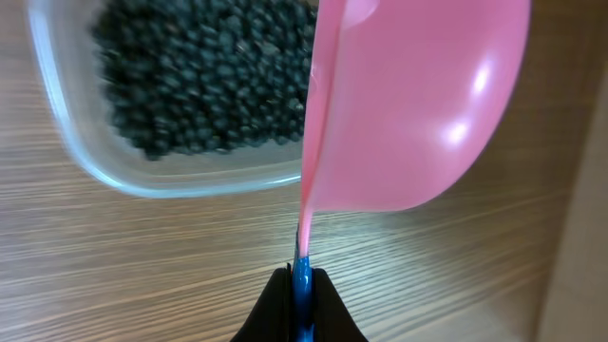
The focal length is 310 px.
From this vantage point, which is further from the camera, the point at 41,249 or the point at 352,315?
the point at 352,315

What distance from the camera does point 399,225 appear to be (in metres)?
0.318

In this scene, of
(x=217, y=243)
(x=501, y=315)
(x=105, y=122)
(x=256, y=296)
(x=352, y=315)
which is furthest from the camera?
(x=501, y=315)

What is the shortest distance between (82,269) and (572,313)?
0.631 metres

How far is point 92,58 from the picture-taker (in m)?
0.151

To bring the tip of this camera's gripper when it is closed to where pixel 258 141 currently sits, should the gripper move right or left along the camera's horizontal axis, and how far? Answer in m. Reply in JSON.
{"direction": "left", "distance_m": 0.028}

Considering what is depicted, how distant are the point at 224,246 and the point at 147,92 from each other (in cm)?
13.2

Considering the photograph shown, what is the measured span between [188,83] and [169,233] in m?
0.114

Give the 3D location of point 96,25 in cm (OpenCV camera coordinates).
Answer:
(-9.8, -7.0, 14.7)

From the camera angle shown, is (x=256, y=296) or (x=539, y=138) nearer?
(x=256, y=296)

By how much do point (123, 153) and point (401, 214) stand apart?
25.5 centimetres

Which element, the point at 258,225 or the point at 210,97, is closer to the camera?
the point at 210,97

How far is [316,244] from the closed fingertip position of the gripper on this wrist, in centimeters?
19.2

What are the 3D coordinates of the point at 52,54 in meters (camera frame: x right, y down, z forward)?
(-0.099, -0.046, 0.122)

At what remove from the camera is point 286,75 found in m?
0.198

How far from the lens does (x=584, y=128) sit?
0.404m

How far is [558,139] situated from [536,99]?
0.257 feet

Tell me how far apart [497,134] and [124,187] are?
1.198 feet

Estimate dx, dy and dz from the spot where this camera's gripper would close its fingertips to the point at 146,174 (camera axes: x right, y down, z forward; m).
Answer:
(-0.076, -0.033, 0.057)

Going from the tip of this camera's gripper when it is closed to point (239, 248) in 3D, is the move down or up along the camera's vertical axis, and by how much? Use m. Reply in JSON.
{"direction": "down", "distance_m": 0.029}

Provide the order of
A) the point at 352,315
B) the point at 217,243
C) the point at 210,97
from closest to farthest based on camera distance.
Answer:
the point at 210,97, the point at 217,243, the point at 352,315

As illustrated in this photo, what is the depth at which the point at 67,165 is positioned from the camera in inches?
7.57

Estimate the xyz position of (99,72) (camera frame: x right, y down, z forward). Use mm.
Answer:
(-102, -49, 155)

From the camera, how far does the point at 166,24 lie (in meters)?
0.165

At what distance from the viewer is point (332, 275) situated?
300mm

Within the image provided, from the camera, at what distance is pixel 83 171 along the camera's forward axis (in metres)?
0.196

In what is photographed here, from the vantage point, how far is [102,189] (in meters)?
0.203
